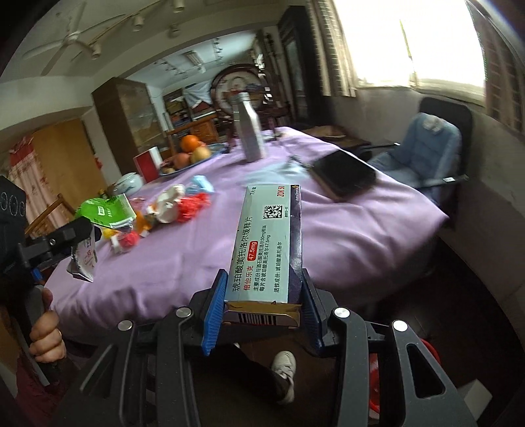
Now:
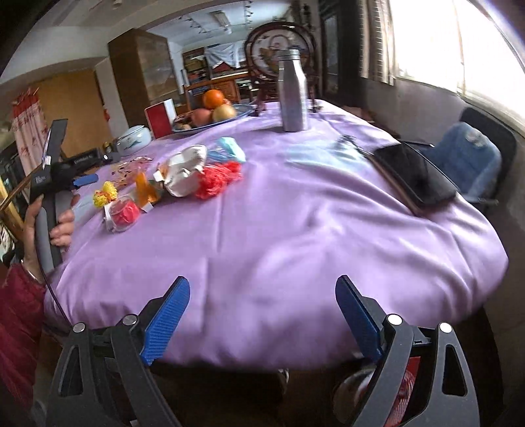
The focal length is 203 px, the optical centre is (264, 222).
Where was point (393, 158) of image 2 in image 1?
[326, 165]
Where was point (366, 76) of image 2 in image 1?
[328, 93]
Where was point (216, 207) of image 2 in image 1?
[190, 225]
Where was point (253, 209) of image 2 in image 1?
[215, 223]
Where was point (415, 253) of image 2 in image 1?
[324, 228]
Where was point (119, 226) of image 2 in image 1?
[125, 248]
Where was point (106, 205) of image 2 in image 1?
[112, 236]
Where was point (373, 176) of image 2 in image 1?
[307, 183]
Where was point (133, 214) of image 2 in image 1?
[134, 239]
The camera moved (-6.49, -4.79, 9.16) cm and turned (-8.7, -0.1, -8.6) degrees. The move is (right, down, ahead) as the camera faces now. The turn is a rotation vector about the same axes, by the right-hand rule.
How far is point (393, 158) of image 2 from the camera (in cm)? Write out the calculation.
In image 1: (326, 165)
Lens distortion: too large to triangulate
Estimated depth: about 27.2 cm
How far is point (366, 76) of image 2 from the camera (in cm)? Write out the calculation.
In image 1: (328, 93)
Lens distortion: too large to triangulate
Estimated depth: about 97.3 cm
